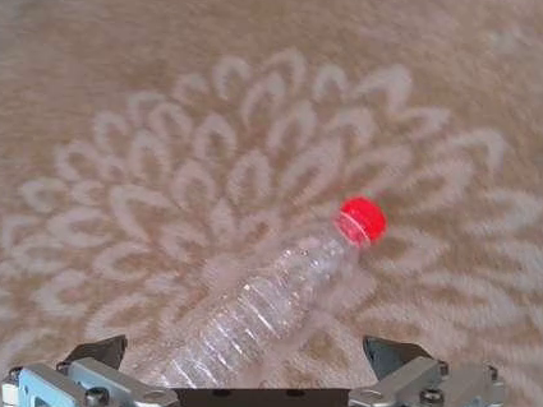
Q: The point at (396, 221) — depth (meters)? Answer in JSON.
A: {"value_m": 0.369}
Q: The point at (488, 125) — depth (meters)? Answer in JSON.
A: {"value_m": 0.399}
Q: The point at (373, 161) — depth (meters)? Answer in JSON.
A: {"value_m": 0.398}
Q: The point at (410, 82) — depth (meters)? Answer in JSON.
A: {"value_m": 0.433}
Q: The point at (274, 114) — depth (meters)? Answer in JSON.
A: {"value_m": 0.440}
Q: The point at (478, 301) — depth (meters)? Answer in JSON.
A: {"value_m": 0.330}
